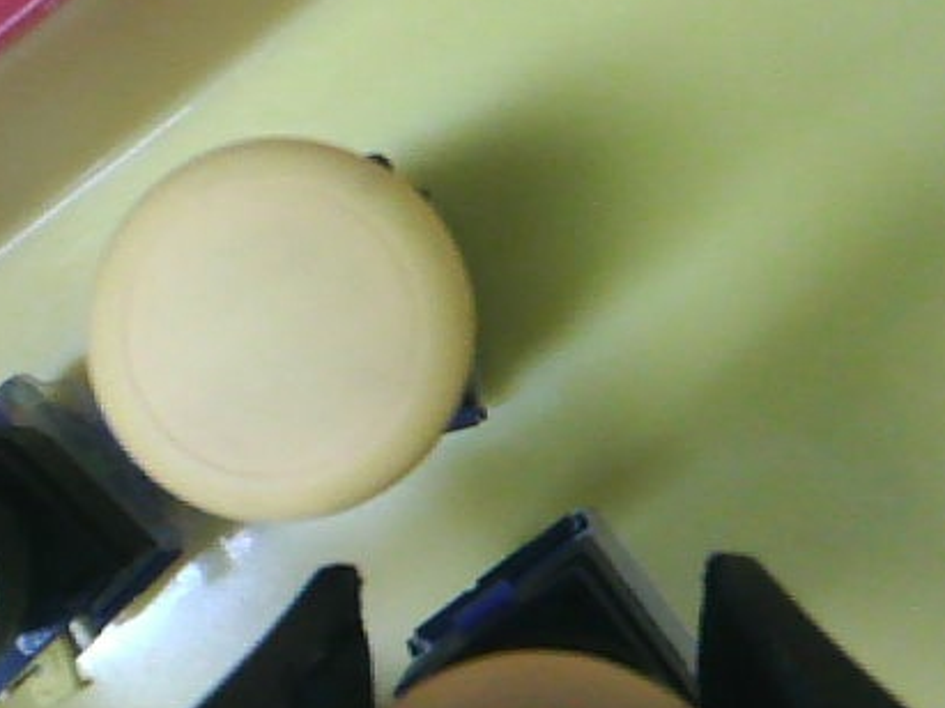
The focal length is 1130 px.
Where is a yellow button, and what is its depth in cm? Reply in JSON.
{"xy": [286, 316], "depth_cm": 11.3}
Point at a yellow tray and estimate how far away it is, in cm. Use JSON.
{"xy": [842, 143], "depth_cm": 18.6}
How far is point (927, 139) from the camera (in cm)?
18.6
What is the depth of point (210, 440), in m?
0.11
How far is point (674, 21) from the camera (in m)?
0.19
